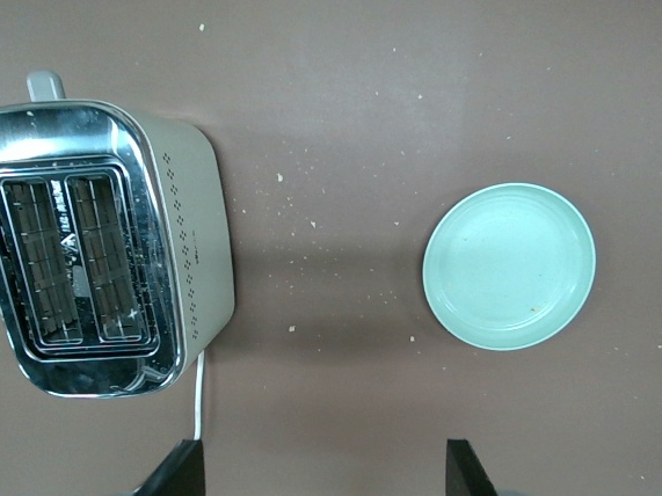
Sideways adjustment for the plate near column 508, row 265? I'd say 19.4 centimetres right.
The plate: how far above or below the gripper axis, as the wrist camera sees it? Target offset 5.0 centimetres up.
Along the gripper frame's vertical axis, how far is the toaster from where the gripper points? Jog 8.9 centimetres up.
Do I correct left or right to get aligned with the toaster? From what I can see, left.
How far in front of the tool tip does the toaster sit along the tool axis, ignoring sideways offset? Still 22.9 centimetres.
